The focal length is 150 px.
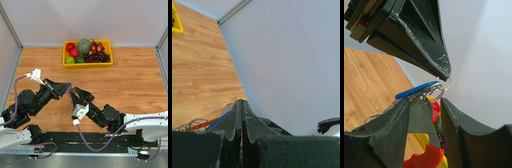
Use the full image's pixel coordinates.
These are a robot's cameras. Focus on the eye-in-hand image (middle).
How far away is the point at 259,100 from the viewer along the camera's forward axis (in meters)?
0.907

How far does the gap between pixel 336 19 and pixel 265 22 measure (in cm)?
34.8

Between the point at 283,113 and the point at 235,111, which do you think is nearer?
the point at 235,111

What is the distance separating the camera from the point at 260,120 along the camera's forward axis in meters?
0.095

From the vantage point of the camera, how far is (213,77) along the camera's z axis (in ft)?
2.262

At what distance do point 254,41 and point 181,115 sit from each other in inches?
23.73

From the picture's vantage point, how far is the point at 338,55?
2.393 ft

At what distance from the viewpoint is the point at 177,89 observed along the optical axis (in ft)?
1.643

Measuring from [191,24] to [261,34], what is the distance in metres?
0.389

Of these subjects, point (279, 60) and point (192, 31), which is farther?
point (279, 60)

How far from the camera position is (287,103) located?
839 mm

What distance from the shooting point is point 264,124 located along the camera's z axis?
0.291 ft

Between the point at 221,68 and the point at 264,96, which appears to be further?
the point at 264,96

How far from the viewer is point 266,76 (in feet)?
2.901

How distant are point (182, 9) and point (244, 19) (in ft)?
1.191

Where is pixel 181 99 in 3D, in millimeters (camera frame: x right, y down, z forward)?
(-256, 53, 496)

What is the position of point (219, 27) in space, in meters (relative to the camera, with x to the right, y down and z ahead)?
(-0.247, -0.382, 1.000)
